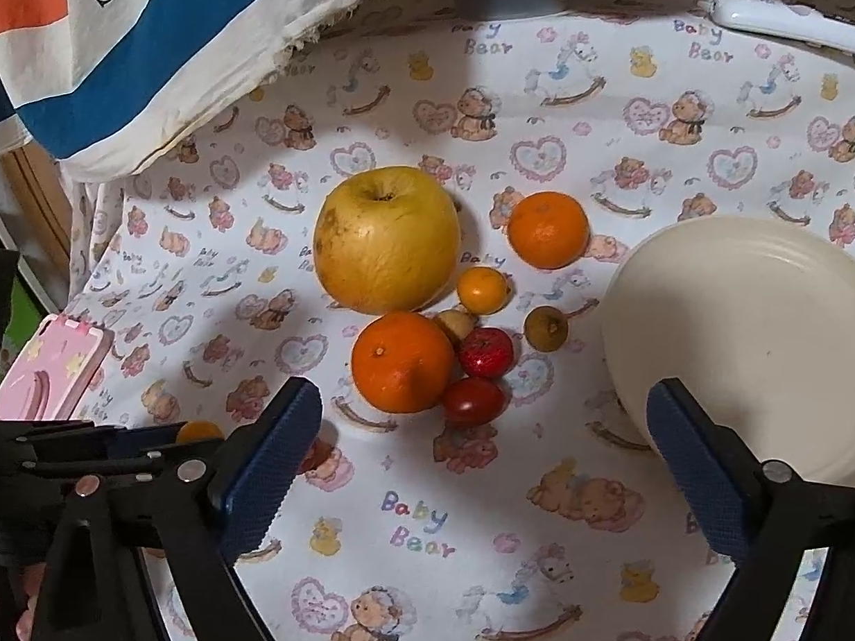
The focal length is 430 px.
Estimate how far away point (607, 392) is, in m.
0.199
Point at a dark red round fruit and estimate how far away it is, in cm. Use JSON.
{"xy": [471, 402], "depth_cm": 18.6}
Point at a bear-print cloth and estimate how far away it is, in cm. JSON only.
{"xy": [421, 546], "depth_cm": 14.9}
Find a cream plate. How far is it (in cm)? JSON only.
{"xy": [779, 333], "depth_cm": 19.8}
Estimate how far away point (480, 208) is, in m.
0.302
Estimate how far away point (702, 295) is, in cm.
22.5
